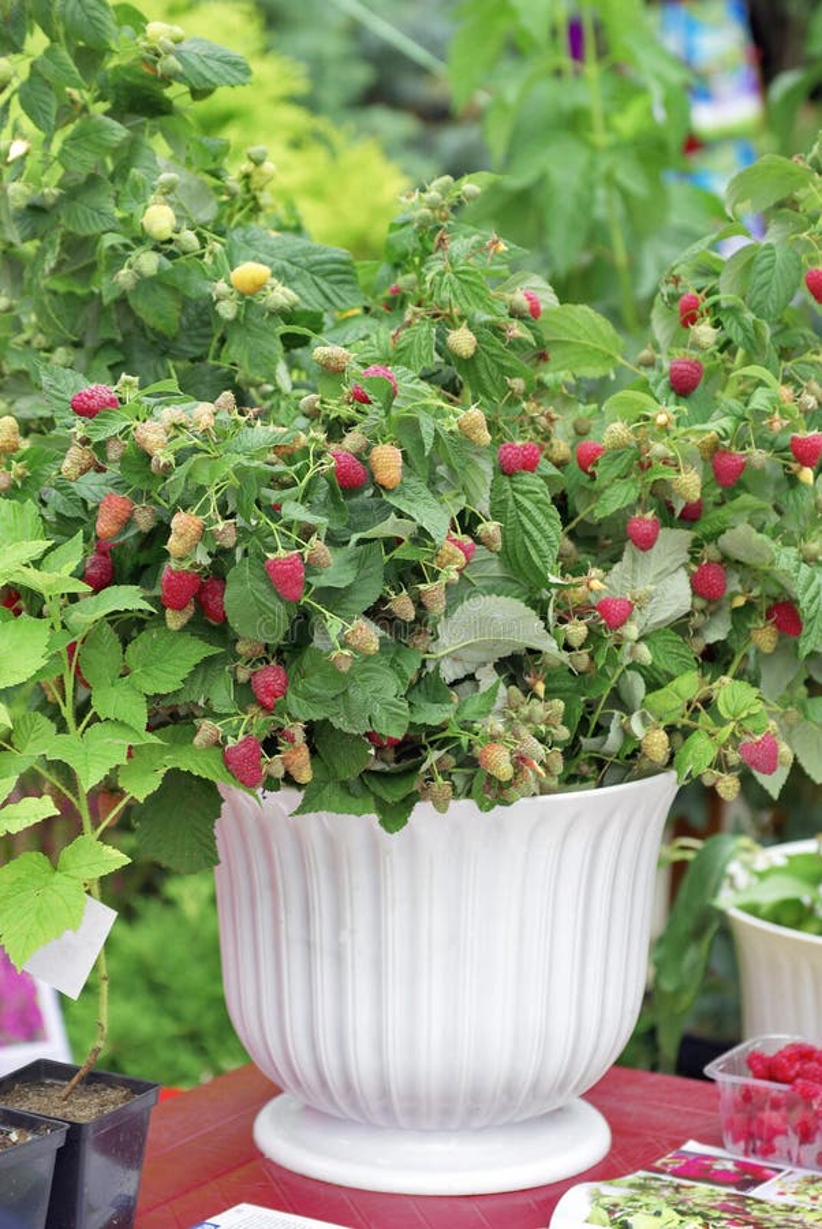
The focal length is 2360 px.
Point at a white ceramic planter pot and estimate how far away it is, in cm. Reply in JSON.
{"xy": [437, 982], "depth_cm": 149.4}
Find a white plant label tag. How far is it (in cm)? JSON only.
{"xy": [74, 951], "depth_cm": 141.2}
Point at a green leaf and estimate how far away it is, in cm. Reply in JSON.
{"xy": [301, 266], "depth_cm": 157.4}
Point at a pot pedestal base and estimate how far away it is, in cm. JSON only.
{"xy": [432, 1150], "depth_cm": 153.0}
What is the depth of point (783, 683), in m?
1.550
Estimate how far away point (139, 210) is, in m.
1.532
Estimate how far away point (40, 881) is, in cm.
135.7
